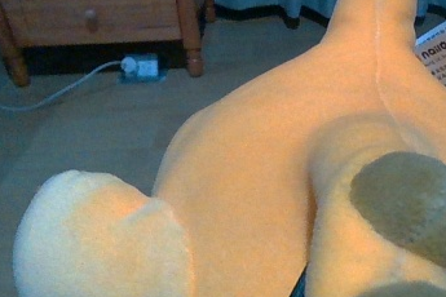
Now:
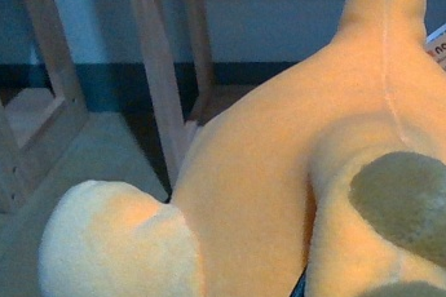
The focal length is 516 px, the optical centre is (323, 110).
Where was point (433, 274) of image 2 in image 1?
on the gripper
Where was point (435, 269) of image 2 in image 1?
on the gripper
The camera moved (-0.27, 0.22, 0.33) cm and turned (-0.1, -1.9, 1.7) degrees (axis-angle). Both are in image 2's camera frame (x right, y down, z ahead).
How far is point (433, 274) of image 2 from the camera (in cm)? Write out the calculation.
Match in image 1: it moves with the camera, so can't triangulate
Depth by eye: about 7.1 cm
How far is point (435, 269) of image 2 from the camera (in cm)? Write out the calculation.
Match in image 1: it moves with the camera, so can't triangulate
Depth by eye: about 7.1 cm
